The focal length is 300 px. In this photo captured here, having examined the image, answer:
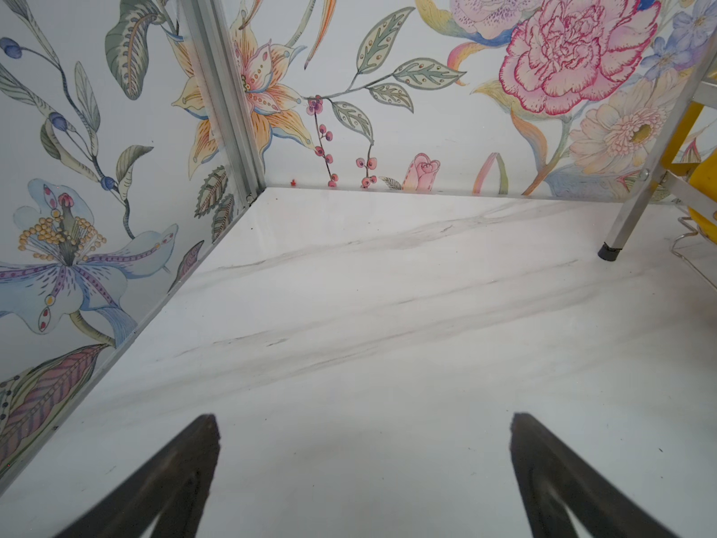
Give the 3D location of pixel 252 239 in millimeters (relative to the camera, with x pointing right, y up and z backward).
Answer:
(-127, 34, -365)

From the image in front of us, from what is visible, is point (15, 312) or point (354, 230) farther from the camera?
point (354, 230)

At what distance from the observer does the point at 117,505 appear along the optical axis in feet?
0.209

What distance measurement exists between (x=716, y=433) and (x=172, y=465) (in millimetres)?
293

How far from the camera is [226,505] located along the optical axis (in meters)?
0.174

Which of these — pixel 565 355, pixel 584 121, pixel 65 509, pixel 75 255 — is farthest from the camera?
pixel 584 121

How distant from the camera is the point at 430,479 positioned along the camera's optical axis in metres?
0.176

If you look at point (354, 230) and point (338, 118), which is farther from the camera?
point (338, 118)

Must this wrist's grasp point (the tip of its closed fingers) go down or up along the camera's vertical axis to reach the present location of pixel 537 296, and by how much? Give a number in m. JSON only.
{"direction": "up", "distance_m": 0.025}

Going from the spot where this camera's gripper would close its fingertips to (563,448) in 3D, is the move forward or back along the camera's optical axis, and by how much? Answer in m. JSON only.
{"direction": "back", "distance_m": 0.019}

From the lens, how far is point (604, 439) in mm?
186

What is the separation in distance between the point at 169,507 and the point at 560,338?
0.871 feet

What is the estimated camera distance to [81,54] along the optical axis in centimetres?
26.3

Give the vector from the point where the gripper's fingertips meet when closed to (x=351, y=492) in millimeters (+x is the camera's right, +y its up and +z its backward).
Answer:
(-5, -70, -79)

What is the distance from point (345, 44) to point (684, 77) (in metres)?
0.410

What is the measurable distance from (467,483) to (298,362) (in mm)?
135

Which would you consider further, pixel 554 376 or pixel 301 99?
pixel 301 99

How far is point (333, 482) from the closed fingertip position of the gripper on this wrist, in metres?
0.108

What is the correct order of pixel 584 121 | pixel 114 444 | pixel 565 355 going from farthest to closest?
pixel 584 121, pixel 565 355, pixel 114 444

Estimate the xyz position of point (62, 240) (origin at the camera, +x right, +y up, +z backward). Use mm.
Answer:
(-255, 23, -265)

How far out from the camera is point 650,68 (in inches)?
13.55

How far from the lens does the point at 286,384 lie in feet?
0.739

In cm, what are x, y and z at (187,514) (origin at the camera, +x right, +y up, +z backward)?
(-4.6, -6.2, -8.4)

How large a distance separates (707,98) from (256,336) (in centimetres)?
37.3

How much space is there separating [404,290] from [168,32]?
1.254 ft

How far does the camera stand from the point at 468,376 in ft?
0.728

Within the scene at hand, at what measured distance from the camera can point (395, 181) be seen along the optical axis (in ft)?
1.564
